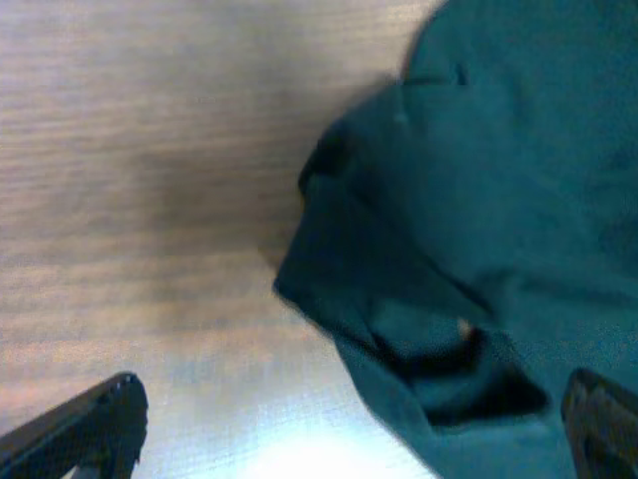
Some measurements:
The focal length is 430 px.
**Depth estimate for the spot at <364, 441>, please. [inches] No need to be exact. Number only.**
8

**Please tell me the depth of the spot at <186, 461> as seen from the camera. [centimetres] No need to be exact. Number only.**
19

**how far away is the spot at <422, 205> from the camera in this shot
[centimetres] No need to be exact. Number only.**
21

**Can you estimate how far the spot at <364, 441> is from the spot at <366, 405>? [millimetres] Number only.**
16

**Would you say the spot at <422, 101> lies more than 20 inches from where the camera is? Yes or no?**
No.

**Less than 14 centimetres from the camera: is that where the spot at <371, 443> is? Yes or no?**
No.

